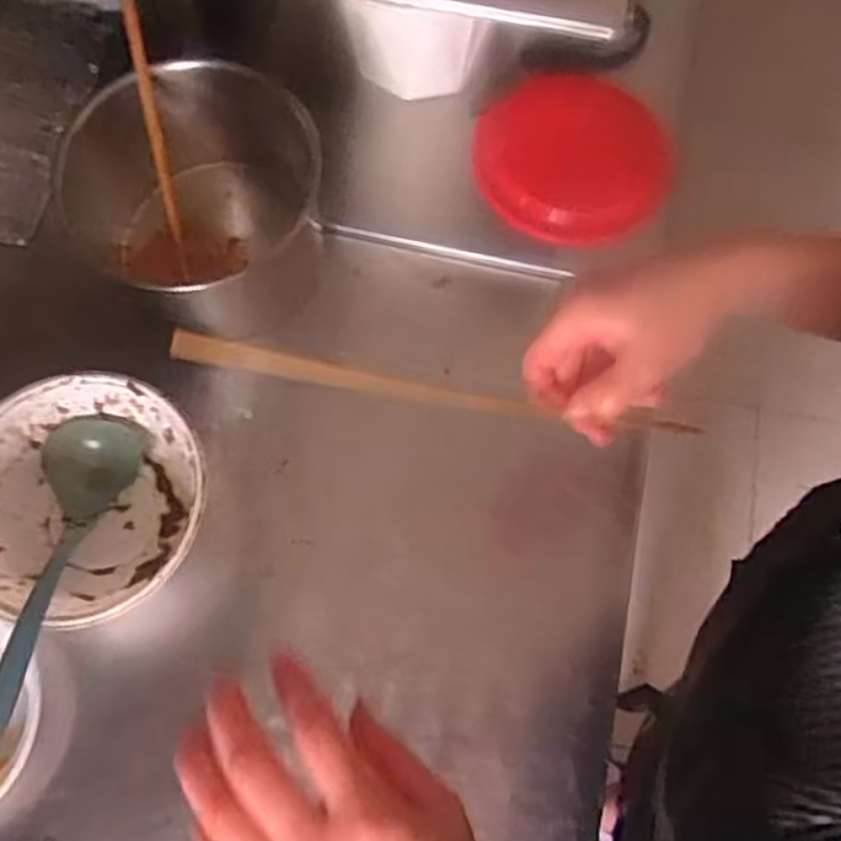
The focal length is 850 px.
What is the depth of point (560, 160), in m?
0.691
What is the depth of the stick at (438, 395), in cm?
42.5
